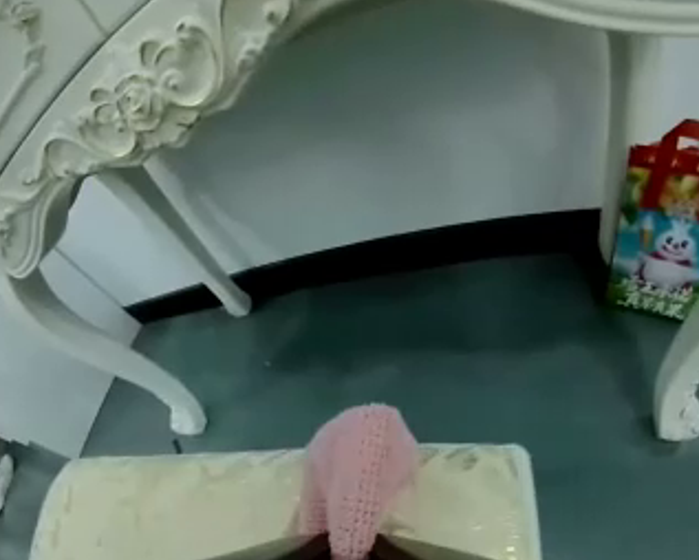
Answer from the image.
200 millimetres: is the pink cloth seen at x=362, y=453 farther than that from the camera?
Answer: No
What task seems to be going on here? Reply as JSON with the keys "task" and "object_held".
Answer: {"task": "possibly wiping a padded surface with a cloth", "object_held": "pink cloth"}
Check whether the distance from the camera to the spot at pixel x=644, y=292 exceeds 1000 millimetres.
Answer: No
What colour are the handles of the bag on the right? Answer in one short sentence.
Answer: The bag's handles are red.
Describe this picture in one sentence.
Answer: A gripper holds a pink cloth over a cream-coloured padded surface, in front of an ornate white table with curved legs and a colourful bag on the floor to the right.
